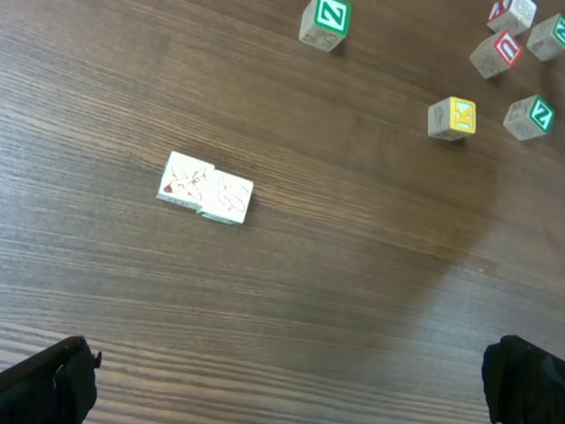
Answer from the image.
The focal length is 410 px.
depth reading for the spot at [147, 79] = 0.301m
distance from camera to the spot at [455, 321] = 0.378m
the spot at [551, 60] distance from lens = 0.452m
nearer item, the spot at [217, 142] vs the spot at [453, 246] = the spot at [217, 142]
